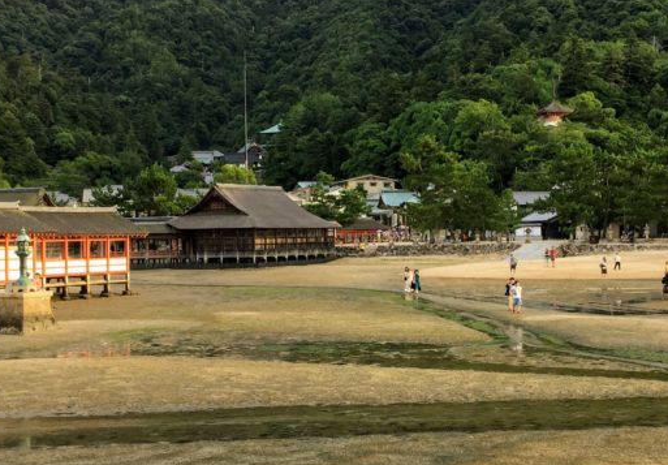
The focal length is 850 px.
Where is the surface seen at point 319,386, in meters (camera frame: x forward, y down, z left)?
(16.58, 2.95, 0.24)

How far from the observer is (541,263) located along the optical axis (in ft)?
179

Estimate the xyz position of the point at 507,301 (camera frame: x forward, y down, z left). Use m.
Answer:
(33.04, 2.74, -6.85)

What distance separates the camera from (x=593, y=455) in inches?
437

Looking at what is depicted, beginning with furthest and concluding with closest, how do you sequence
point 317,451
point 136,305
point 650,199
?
point 650,199 → point 136,305 → point 317,451

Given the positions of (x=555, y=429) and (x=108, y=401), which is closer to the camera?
(x=555, y=429)

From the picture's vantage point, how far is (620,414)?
45.0ft

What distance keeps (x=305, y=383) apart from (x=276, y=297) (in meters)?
20.5

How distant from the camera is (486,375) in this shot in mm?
17358

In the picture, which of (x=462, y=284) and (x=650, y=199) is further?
(x=650, y=199)

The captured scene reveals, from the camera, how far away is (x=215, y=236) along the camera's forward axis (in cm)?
6375

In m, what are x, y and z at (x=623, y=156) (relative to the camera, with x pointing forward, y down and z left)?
(66.73, -6.13, -23.62)

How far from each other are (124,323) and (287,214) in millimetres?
39030

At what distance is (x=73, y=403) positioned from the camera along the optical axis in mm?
15512

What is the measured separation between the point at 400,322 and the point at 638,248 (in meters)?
39.1

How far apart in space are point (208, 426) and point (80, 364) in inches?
263

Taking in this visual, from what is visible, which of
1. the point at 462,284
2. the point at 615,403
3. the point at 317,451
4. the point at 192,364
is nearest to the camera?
the point at 317,451

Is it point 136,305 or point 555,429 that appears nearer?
point 555,429

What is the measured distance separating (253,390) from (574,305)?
18.4 meters

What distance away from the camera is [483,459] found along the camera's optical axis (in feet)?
36.5

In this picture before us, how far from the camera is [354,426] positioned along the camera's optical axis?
1344 centimetres

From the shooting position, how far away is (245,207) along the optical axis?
63.8 m

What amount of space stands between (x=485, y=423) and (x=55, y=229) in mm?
27903
